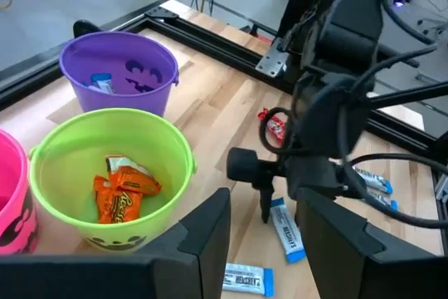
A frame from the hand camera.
If this photo were printed on thin paper and held up to a light, would the green cup at 117,131 look to the right or left of the pink cup at 7,237 when seen from the back? Answer: left
If only the right half of the picture were kept, would the purple cup at 123,54 be cropped out? Answer: yes
With only the camera's flash as light, would the pink cup at 7,237 receive less flash light than the purple cup at 123,54? Answer: no
Is it false that the pink cup at 7,237 is closer to the camera than the purple cup at 123,54? Answer: no
If the green cup at 117,131 were exchanged with the pink cup at 7,237, would the green cup at 117,131 have to travel rightward in the camera's view? Answer: no
